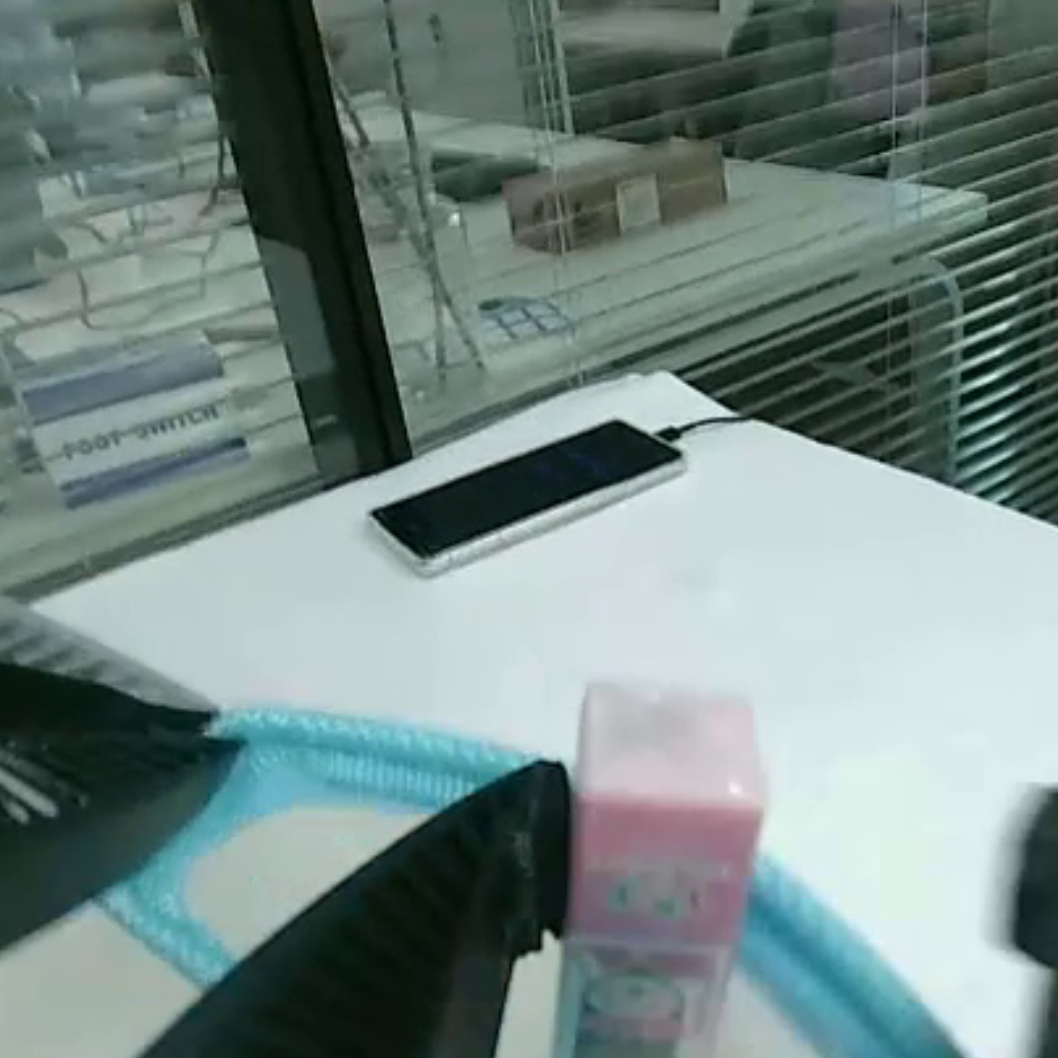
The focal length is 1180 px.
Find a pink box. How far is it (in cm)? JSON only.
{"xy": [670, 794], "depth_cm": 12.4}
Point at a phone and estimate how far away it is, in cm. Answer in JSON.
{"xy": [560, 481], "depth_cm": 62.2}
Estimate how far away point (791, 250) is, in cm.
86.3
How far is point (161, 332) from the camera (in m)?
0.659
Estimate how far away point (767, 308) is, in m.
0.872
